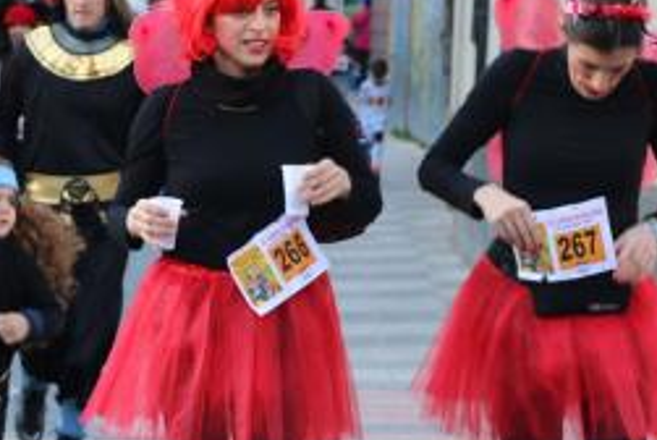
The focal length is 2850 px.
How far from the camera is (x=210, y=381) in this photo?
6259mm

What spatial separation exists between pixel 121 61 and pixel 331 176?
4.42m

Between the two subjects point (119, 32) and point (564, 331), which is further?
point (119, 32)

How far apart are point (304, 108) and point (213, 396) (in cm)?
67

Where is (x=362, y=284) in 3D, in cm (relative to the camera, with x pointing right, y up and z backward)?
(22, -42, -1878)

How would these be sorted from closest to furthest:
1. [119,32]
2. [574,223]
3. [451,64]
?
[574,223] → [119,32] → [451,64]

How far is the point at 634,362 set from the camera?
20.5 feet

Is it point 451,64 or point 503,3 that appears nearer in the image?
point 503,3

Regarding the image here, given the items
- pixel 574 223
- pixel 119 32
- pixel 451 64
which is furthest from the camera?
pixel 451 64

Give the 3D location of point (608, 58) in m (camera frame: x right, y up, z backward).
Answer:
(0.60, 0.34, -6.13)

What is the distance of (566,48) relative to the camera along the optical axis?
247 inches

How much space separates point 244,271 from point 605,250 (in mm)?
783

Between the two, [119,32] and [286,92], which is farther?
[119,32]

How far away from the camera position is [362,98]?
27.0 m

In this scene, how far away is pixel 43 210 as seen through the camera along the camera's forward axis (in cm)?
829

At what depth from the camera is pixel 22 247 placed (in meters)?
8.09

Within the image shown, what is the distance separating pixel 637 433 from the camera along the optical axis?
6.18 meters

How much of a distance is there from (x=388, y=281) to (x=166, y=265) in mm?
12651

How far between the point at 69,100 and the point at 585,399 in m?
4.61

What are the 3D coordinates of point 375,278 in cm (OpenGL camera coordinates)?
(32, -40, -1919)

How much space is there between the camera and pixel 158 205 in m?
6.21

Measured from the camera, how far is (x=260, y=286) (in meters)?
6.26

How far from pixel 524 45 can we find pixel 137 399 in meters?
1.20
